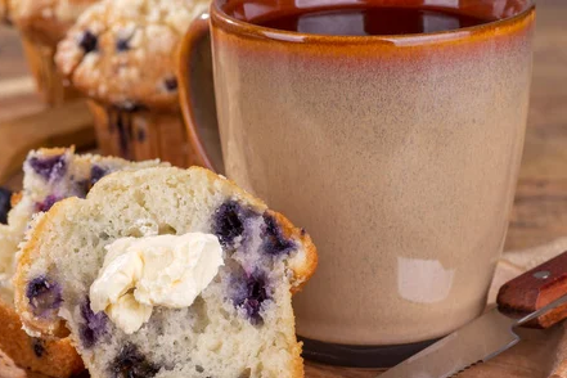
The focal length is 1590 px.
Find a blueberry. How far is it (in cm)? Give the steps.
Location: (251, 295)
Endpoints: (248, 274), (253, 324)
Size in the image = sqrt((253 - 248)^2 + (324 - 274)^2) = 50 px
True size: about 1.2 cm
Distance = focal length * true size / size in the image = 1590 * 1.2 / 50 = 38.2 cm
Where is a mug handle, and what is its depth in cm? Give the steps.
Location: (199, 94)
Endpoints: (192, 22), (208, 167)
Size in the image = sqrt((208 - 192)^2 + (167 - 22)^2) = 146 px
True size: about 4.1 cm
Distance = focal length * true size / size in the image = 1590 * 4.1 / 146 = 44.7 cm
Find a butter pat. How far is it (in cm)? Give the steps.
Location: (153, 275)
Endpoints: (90, 302), (220, 247)
Size in the image = sqrt((220 - 90)^2 + (302 - 247)^2) = 141 px
True size: about 3.3 cm
Distance = focal length * true size / size in the image = 1590 * 3.3 / 141 = 37.2 cm
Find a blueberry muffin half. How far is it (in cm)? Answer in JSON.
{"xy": [171, 298], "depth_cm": 37.0}
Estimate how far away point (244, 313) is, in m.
0.38
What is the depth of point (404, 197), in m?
0.39
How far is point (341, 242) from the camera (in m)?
0.40
